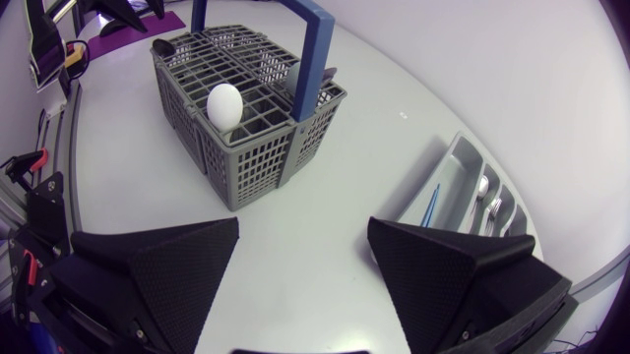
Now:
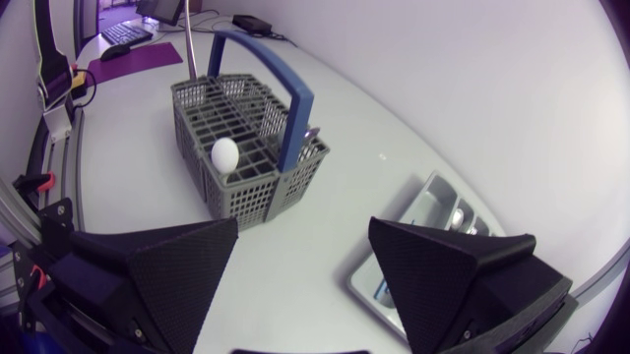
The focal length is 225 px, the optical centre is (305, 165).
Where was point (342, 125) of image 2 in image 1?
[358, 82]
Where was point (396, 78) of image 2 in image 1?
[413, 37]
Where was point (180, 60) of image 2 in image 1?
[183, 25]
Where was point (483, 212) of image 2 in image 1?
[508, 182]
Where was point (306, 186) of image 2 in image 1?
[320, 140]
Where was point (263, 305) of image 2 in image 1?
[275, 281]
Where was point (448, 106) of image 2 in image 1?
[468, 68]
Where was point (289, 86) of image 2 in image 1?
[304, 9]
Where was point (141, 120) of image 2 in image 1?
[140, 86]
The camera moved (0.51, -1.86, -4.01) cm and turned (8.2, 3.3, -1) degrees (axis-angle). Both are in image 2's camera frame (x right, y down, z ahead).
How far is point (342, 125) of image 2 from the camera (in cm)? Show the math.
In image 1: (358, 82)
Lens distortion: too large to triangulate
Estimated depth ~ 56.9 cm
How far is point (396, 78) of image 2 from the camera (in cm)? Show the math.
In image 1: (413, 37)
Lens distortion: too large to triangulate
Estimated depth ~ 69.1 cm
